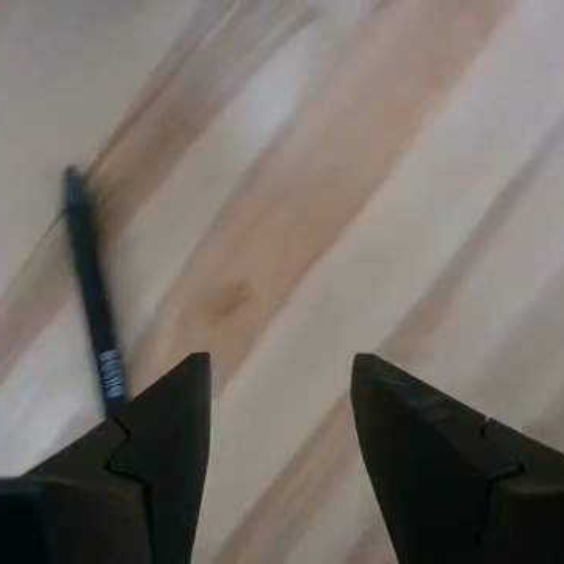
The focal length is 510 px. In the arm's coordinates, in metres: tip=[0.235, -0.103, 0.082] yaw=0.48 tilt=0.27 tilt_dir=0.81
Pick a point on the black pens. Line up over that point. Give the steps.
Black pens: at (93, 301)
Going straight down, the gripper lands at: (209, 282)
Offset right in the picture ~ -0.042 m
Offset up in the picture ~ -0.003 m
Picture right, in the arm's axes = (cos(yaw), sin(yaw)) = (cos(0.48), sin(0.48)) = (0.887, 0.462)
Picture up, in the arm's axes = (-sin(yaw), cos(yaw)) = (-0.462, 0.887)
Move = offset right * picture right + offset up * picture up = -0.042 * (0.887, 0.462) + (-0.003) * (-0.462, 0.887) = (-0.036, -0.022) m
New position = tip + move = (0.235, -0.103) + (-0.036, -0.022) = (0.199, -0.125) m
Distance to move = sqrt((-0.036)**2 + (-0.022)**2) = 0.042 m
Lined up before the move (within 0.02 m)? 0.042 >= 0.02, so no
